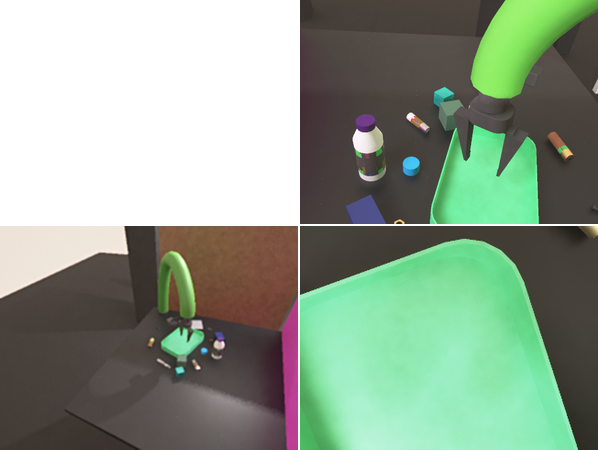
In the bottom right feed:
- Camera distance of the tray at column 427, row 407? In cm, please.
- approximately 18.3 centimetres
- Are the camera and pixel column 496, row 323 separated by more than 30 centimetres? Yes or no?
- no
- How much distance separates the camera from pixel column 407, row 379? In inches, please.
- approximately 7.1 inches
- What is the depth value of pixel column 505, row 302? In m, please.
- approximately 0.185 metres
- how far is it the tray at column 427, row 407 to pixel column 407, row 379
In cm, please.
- approximately 2.5 centimetres
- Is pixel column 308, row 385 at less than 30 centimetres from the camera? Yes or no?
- yes
